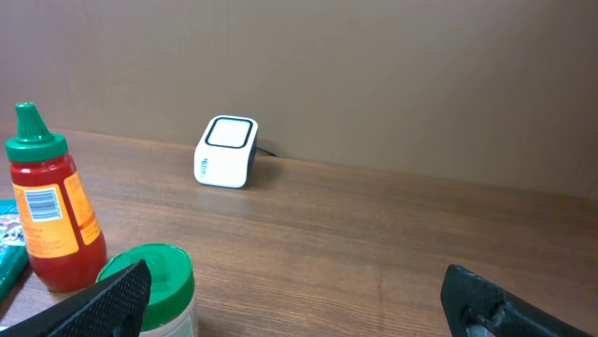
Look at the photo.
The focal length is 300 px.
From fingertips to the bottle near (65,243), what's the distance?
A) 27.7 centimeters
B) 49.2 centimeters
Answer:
A)
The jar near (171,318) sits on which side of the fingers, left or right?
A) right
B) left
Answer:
B)
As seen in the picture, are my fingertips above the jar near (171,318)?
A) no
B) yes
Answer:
B)
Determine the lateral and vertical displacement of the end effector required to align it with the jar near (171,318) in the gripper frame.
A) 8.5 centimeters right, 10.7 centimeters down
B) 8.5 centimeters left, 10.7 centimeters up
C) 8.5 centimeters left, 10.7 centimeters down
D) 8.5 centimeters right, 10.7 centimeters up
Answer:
C)
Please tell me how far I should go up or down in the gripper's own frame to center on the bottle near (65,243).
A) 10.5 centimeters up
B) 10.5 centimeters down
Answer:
B)
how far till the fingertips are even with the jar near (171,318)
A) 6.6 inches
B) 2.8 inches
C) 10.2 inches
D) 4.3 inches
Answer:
B)
